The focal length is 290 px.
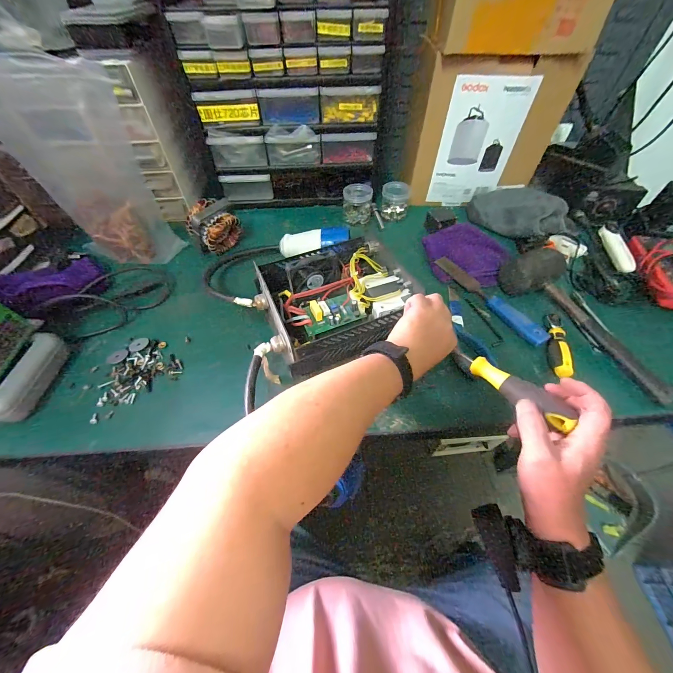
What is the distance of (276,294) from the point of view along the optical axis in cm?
46.4

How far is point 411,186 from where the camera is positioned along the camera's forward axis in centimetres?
68.1

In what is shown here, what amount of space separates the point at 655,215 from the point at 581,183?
0.153 metres

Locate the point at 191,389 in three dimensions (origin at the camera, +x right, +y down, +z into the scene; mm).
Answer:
(-213, 77, 429)

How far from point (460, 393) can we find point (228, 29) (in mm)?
653

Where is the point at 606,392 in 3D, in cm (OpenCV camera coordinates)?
(42.3, 8.8, 45.9)

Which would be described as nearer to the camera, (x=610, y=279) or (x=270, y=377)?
(x=270, y=377)

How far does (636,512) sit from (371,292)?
129.7cm

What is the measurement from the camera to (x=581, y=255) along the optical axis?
1.922 ft

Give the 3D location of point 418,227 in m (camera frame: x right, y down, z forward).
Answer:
(0.175, -0.234, 0.628)

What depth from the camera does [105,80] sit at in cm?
39.1

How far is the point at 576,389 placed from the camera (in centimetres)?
29.1

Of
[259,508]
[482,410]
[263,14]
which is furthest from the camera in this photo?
[263,14]

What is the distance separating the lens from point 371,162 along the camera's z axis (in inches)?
25.46

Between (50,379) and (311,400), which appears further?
(50,379)

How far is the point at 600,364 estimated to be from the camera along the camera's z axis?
1.501 ft

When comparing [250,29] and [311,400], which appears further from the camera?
[250,29]

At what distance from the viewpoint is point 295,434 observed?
193 millimetres

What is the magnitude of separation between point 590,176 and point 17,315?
102.9 centimetres

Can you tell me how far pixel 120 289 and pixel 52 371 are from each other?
16.5cm

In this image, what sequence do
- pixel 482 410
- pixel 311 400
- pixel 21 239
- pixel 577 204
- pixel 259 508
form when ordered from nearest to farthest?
pixel 259 508 → pixel 311 400 → pixel 482 410 → pixel 21 239 → pixel 577 204

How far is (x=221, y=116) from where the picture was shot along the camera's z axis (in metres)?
0.559

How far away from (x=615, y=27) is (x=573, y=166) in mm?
307
